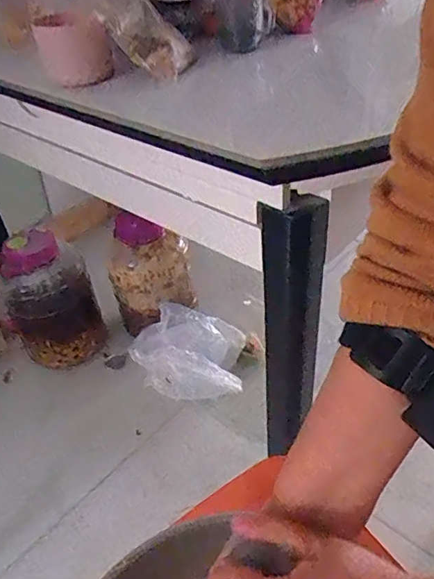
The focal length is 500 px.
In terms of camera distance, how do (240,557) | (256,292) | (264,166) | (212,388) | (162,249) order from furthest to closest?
1. (256,292)
2. (162,249)
3. (212,388)
4. (264,166)
5. (240,557)

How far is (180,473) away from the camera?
1.037 m

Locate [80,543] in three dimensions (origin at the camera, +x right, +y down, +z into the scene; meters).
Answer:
(-0.260, 0.482, 0.944)

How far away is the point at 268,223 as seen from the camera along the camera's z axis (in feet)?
2.032

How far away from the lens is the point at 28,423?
120.5 cm

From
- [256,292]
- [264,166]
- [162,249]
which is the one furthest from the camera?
[256,292]

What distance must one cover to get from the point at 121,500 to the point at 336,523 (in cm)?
78.9

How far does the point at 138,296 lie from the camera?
120.9 cm

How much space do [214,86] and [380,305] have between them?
661 millimetres

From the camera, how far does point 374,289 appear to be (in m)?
0.309

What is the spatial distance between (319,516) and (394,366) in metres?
0.112

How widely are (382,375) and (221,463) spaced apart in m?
0.804

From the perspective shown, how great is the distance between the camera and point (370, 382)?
318mm

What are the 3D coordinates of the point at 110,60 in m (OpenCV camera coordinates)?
(-0.160, -0.343, 0.776)

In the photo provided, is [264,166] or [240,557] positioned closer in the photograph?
[240,557]

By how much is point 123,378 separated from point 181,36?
80.1cm

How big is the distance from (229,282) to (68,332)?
1.398ft

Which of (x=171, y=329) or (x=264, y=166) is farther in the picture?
(x=171, y=329)

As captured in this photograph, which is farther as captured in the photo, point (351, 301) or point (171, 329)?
point (171, 329)

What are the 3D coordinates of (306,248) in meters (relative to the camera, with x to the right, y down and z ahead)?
(0.113, -0.051, 0.633)

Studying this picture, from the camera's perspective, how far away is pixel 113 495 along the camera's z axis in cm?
102.3

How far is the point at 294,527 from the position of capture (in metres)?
0.309

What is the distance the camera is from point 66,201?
1.544 meters
